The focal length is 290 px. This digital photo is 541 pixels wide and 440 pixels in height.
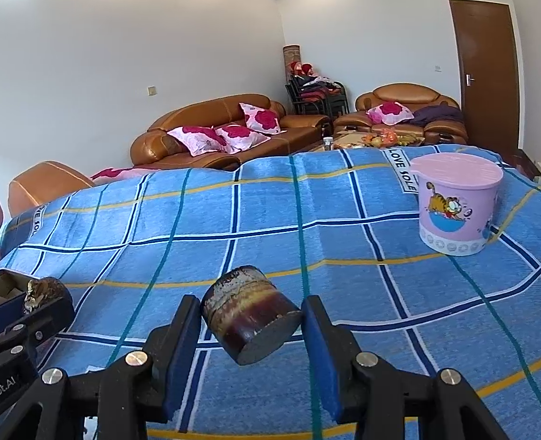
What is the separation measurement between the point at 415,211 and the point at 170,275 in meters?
0.295

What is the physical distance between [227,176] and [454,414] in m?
0.371

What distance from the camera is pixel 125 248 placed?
345 mm

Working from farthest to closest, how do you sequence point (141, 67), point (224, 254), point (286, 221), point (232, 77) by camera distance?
1. point (232, 77)
2. point (141, 67)
3. point (286, 221)
4. point (224, 254)

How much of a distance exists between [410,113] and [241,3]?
2.612 metres

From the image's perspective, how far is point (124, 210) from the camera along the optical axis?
39.6 cm

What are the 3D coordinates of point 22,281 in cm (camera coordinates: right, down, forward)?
(-29.7, 7.3, 25.0)

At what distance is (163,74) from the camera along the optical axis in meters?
2.517

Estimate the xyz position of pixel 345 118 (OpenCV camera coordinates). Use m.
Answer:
(0.891, -1.186, 3.187)

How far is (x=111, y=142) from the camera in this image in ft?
7.314

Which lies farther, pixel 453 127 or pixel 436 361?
pixel 453 127

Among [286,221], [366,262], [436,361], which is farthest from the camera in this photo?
[286,221]

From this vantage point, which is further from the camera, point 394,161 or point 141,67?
point 141,67

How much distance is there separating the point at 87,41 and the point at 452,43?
4.144m

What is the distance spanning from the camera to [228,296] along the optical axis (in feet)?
0.351

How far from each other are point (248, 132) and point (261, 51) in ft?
5.939

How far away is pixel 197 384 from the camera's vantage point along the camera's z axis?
0.169 m

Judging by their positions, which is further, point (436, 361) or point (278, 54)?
point (278, 54)

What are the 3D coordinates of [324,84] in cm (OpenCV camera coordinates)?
(74.7, -180.1, 354.7)

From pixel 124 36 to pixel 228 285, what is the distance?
2.936 metres

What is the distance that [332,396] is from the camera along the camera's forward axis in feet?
0.213

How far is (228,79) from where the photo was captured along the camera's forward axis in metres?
3.210

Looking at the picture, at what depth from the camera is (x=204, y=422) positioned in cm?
14.2
